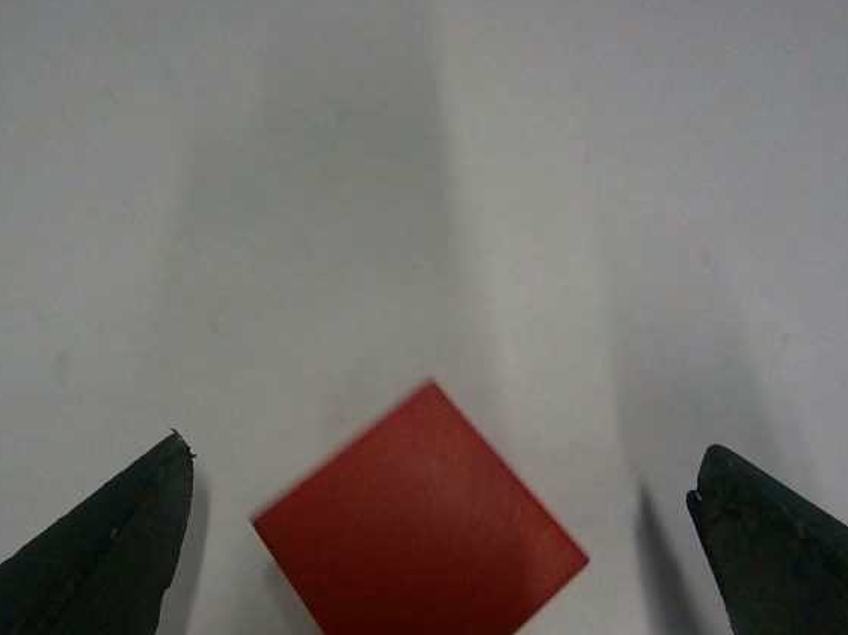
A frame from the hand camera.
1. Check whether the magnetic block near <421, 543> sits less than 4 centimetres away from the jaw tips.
Yep.
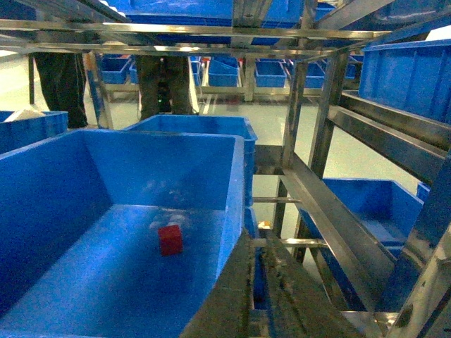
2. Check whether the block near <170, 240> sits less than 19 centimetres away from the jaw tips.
Nope.
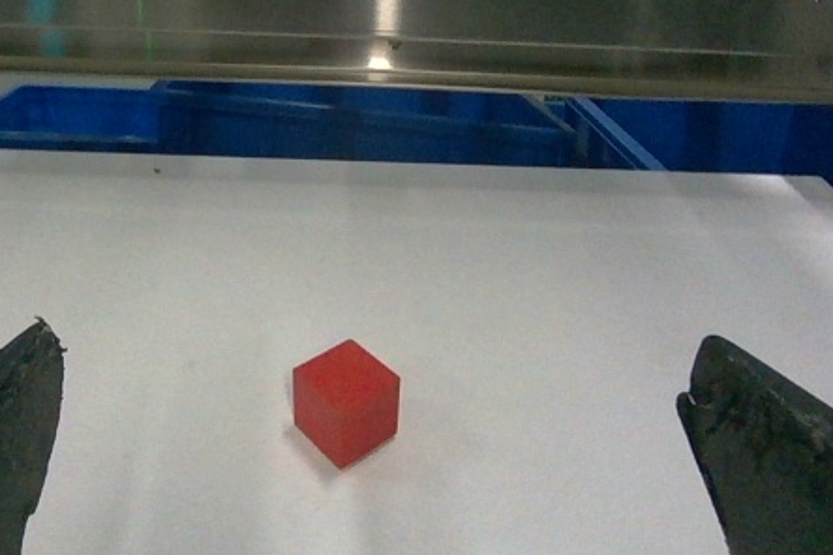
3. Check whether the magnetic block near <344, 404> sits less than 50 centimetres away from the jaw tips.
Yep.
